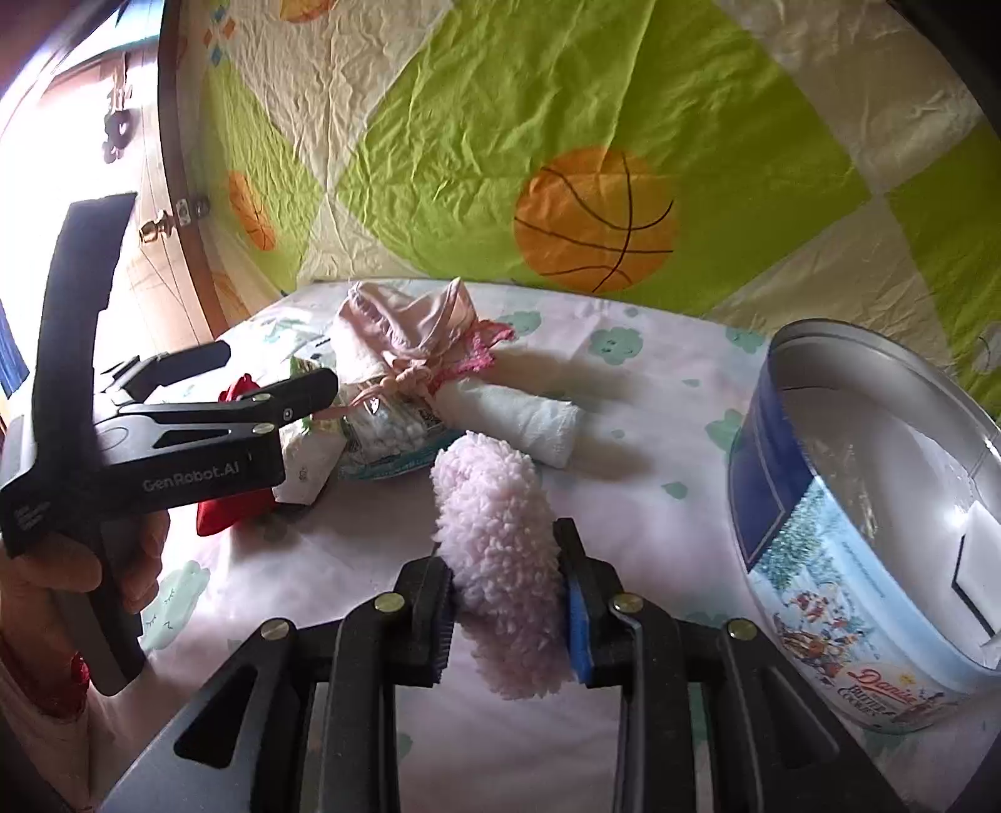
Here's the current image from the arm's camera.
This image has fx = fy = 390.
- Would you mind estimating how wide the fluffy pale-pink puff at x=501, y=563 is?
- Just about 1.1 inches.
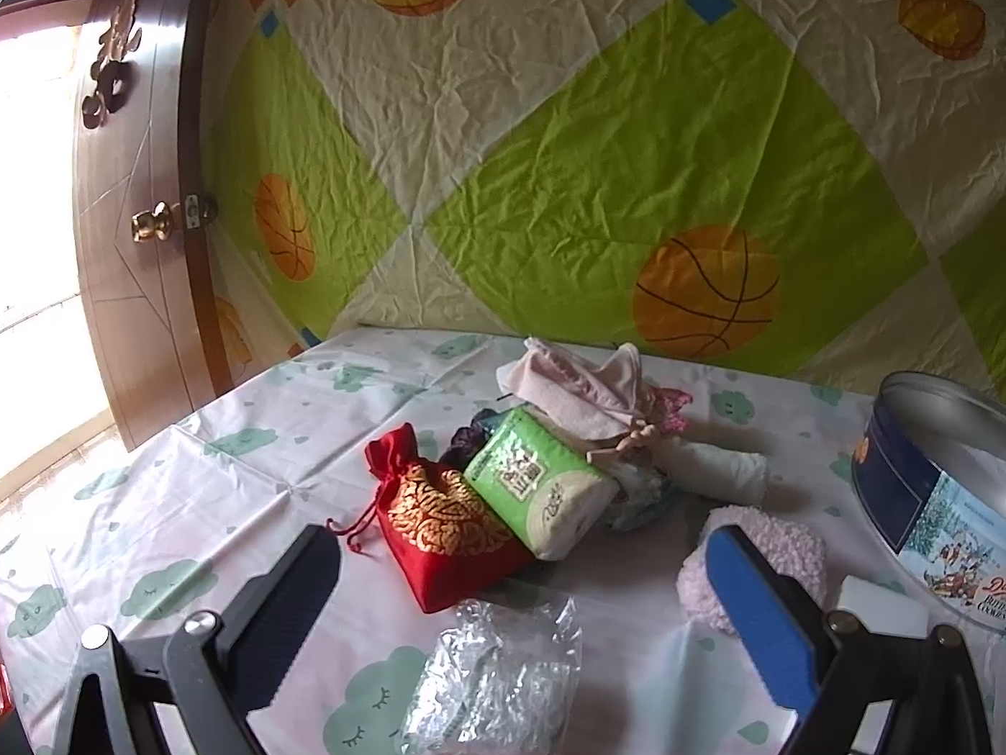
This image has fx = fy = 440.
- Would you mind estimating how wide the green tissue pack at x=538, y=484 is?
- Just about 1.9 inches.
